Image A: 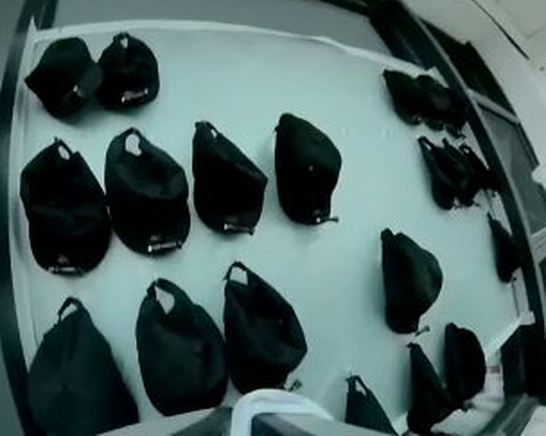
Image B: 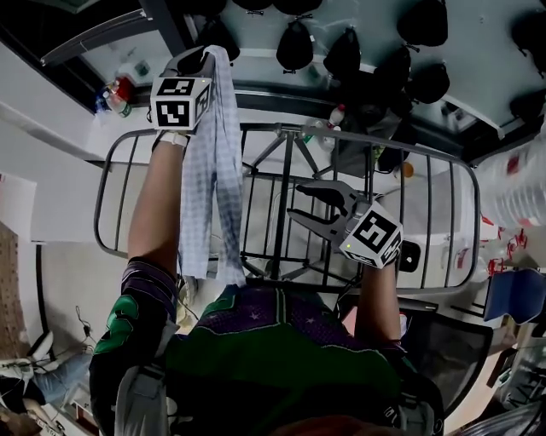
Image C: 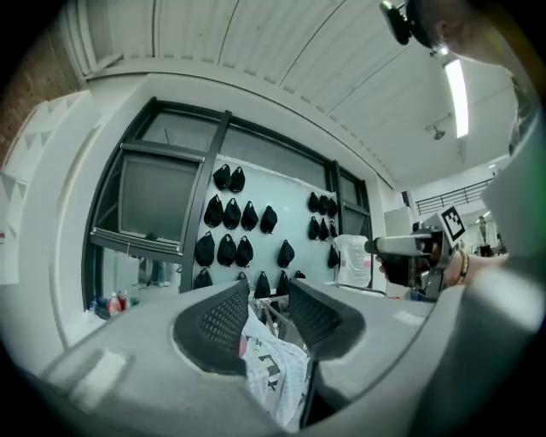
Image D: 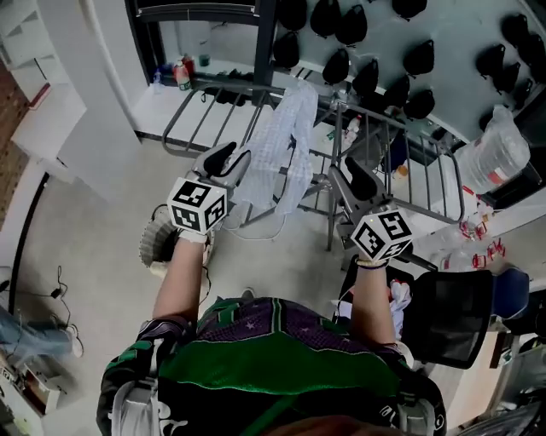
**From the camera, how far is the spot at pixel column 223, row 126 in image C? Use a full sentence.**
The depth at the spot at pixel column 223, row 126 in image C is 114.6 cm.

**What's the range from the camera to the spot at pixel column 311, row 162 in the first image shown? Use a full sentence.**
The spot at pixel column 311, row 162 in the first image shown has a depth from the camera of 56.5 cm.

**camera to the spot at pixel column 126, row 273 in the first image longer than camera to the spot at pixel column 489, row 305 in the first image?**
No.

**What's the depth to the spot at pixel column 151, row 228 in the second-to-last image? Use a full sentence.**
Seen from the camera, the spot at pixel column 151, row 228 in the second-to-last image lies at a depth of 94.3 cm.

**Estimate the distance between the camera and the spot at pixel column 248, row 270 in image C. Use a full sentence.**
From where the picture was taken, the spot at pixel column 248, row 270 in image C is about 108.9 cm away.

